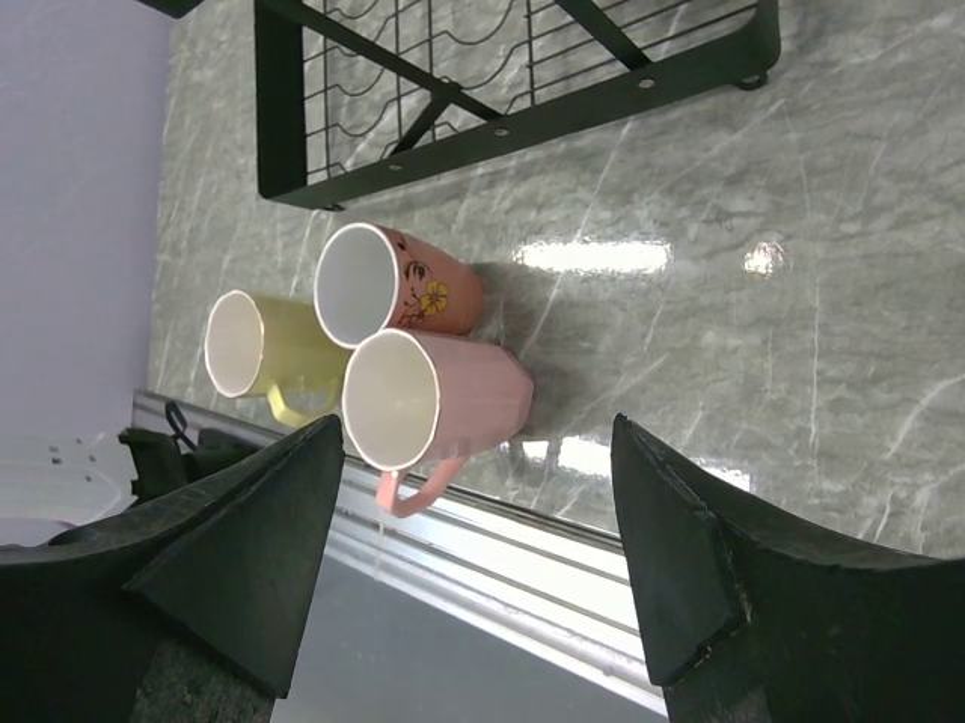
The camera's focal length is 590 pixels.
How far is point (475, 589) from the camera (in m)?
0.444
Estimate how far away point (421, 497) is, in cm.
38.5
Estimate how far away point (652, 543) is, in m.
0.107
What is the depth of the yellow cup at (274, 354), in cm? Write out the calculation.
True span ~ 7.7 cm
Endpoints: (264, 396), (288, 299)
Span in pixels = sqrt((288 - 264)**2 + (396 - 299)**2) = 100 px
Depth = focal length * true span / span in pixels = 590 * 7.7 / 100 = 45.4 cm
